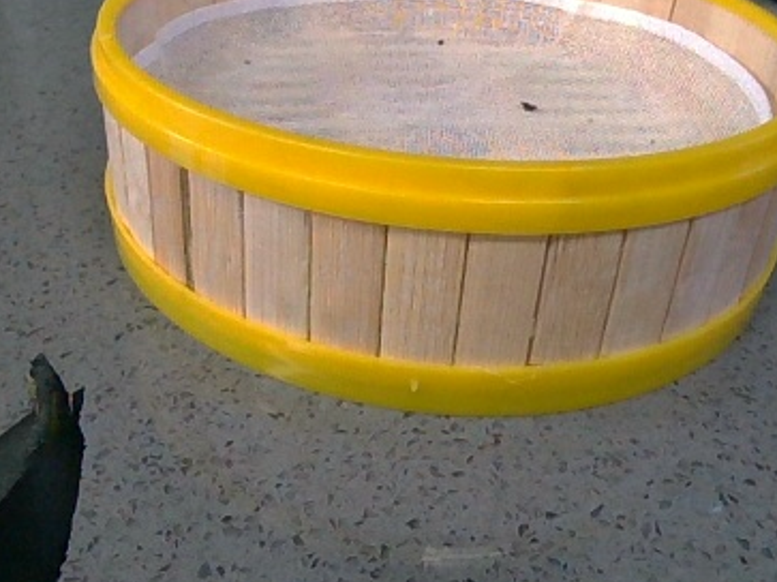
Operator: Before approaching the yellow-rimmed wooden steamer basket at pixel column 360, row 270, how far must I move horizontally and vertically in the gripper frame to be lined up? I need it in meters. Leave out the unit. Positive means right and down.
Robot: -0.007, 0.031
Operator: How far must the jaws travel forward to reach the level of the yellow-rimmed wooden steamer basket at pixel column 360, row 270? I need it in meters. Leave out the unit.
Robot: 0.086
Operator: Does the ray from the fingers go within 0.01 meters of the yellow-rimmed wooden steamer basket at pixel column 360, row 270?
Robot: No.
